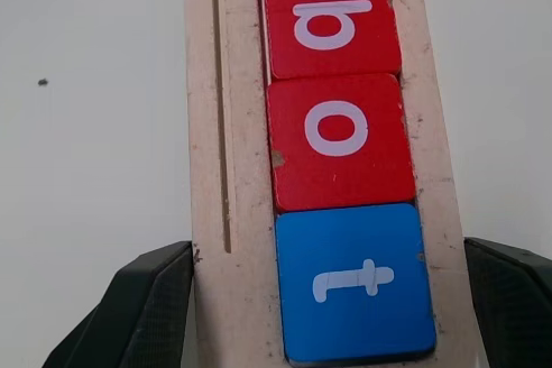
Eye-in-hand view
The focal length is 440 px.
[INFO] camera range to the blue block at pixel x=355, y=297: 0.089 m
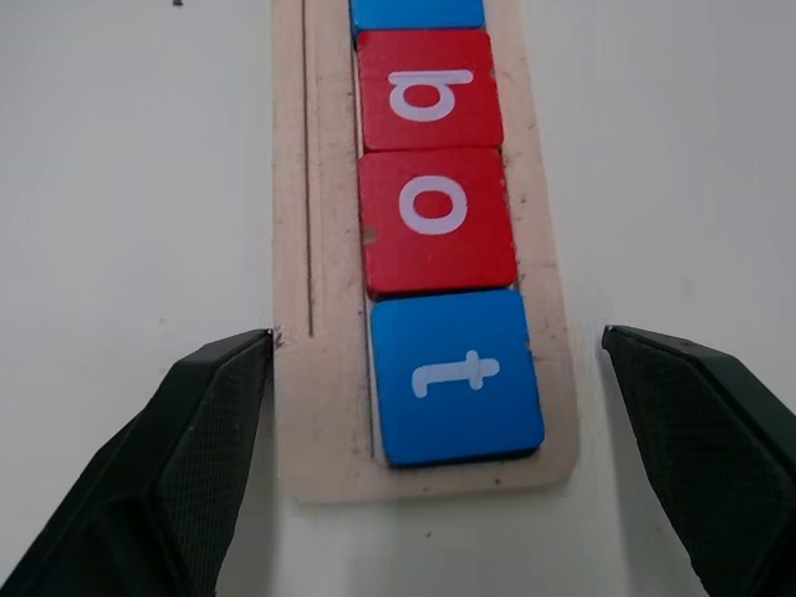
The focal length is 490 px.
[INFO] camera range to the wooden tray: 0.094 m
